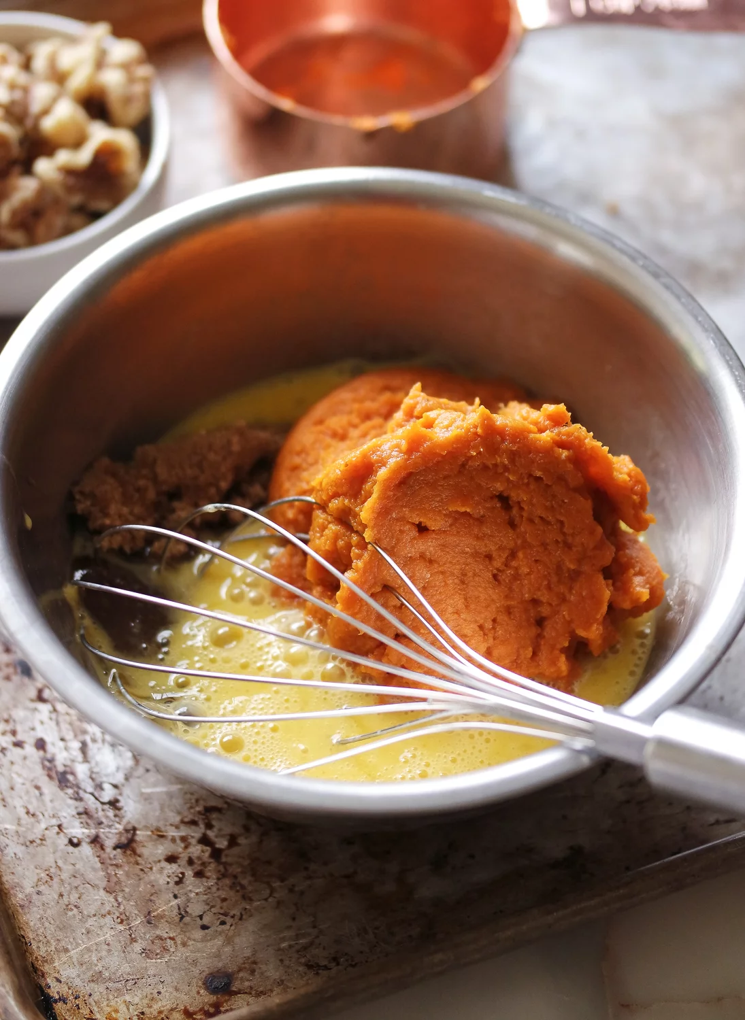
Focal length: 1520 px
Compute the real length of the whisk wire loop @ (437,660). Reply in plain English.
Answer:
That's around 12.2 cm.
In the actual world, the whisk wire loop @ (437,660) is how far from the mound of pumpkin puree @ (469,520)? Reply in plain English.
Answer:
roughly 3.7 cm
what depth is the whisk wire loop @ (437,660) at
Reply in plain English.
Answer:
It's about 36.6 cm away.
